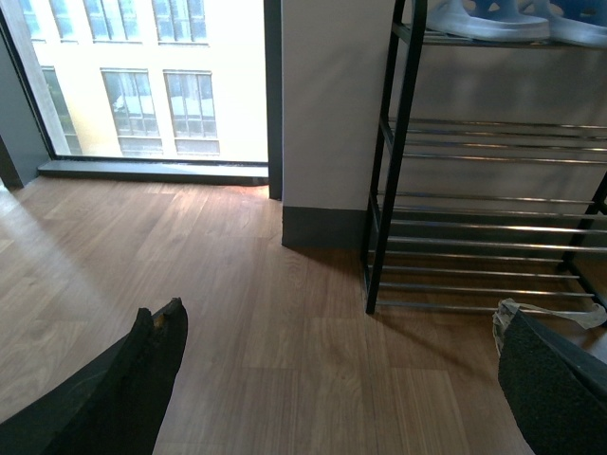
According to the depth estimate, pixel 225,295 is 0.821 m from the camera.
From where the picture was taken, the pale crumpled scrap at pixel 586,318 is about 0.748 m away.
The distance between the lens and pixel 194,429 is 0.587 m.
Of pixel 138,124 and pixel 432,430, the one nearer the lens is pixel 432,430.
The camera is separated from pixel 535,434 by 0.082 m.
